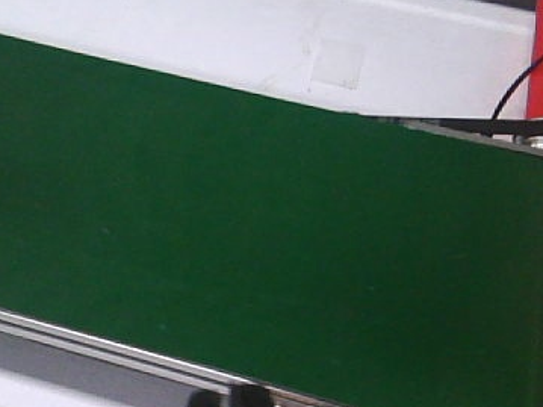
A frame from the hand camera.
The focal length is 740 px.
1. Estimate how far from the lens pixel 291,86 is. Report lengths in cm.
48.2 cm
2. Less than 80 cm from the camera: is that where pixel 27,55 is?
yes
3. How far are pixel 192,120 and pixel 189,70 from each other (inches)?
5.0 in
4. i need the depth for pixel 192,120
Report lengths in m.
0.367 m
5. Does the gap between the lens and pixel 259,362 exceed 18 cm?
yes
